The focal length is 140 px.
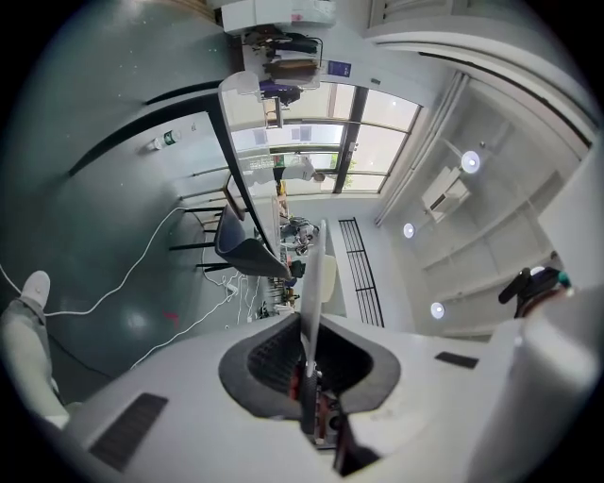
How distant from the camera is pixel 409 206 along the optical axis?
4957mm

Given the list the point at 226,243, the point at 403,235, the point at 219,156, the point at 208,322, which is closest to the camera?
the point at 226,243

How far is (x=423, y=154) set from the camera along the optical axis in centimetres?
305.4

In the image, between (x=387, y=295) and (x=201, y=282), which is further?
(x=387, y=295)

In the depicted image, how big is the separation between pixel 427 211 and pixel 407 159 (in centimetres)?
192.5

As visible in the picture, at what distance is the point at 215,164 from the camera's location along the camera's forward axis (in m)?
1.41

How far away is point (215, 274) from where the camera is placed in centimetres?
138.3

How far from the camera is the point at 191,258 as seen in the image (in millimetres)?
1020

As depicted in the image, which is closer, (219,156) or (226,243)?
(226,243)

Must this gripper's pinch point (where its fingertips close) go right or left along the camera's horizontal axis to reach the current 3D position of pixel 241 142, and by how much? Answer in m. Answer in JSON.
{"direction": "left", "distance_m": 0.215}

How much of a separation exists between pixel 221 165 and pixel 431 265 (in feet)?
21.99

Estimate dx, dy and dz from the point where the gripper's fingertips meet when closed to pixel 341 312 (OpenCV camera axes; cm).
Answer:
(129.0, 231.0, 440.7)

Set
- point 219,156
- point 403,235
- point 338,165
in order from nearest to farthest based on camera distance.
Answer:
point 219,156, point 338,165, point 403,235

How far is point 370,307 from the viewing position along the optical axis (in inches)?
172.47

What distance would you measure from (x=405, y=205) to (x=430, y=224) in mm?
1386

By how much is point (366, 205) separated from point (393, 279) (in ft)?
10.28

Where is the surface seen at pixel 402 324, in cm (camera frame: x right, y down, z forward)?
(345.8, 283.7, 398.6)

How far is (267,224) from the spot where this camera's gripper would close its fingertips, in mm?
746

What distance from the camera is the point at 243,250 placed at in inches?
29.83

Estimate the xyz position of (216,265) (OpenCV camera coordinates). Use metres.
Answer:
(-0.744, 0.189, 1.114)

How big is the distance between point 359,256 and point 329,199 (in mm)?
2444

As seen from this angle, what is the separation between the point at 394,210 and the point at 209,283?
6.55 m

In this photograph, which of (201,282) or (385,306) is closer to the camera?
(201,282)

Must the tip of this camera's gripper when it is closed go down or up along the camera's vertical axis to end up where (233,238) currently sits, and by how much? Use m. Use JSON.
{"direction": "up", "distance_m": 0.094}

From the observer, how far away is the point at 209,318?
111.3cm

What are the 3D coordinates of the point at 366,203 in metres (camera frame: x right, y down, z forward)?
(2.590, -1.653, 5.432)

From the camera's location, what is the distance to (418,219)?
467.1cm
